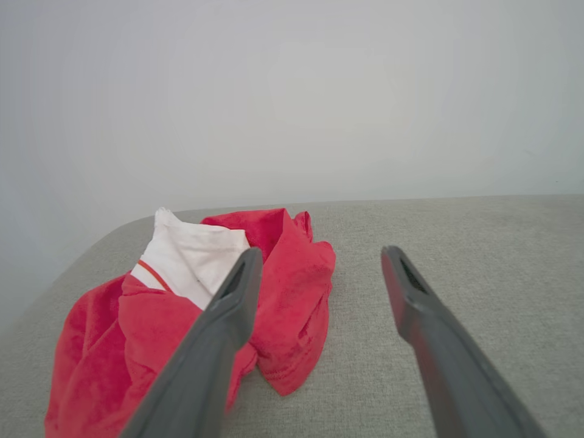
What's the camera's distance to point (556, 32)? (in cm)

The camera is 43.3 cm from point (556, 32).

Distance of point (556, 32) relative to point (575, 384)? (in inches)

Roughly 21.6 in in a straight line.

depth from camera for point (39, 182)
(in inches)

The camera is 25.7 in from point (39, 182).

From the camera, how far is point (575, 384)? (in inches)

About 7.2 in from the camera.

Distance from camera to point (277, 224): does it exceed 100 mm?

Yes

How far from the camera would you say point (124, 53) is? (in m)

Looks like 0.511 m.

